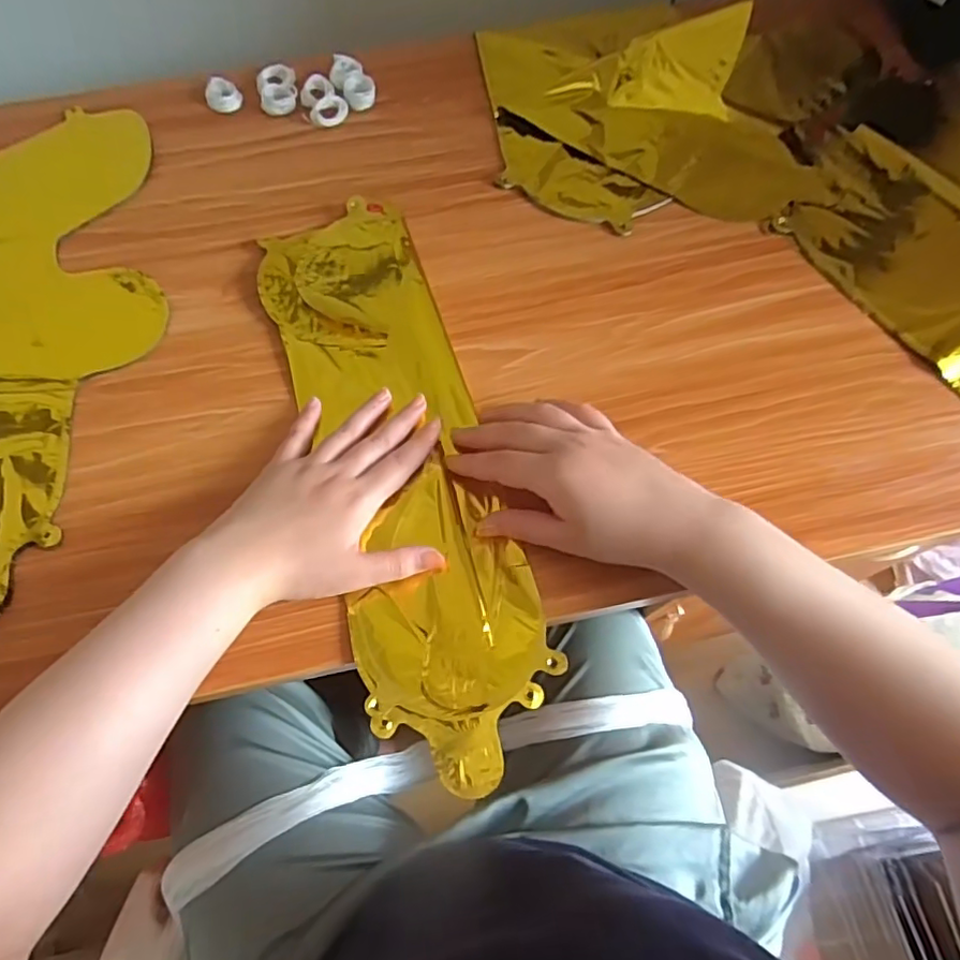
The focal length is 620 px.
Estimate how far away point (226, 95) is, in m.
0.55
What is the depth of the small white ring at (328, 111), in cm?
54.2
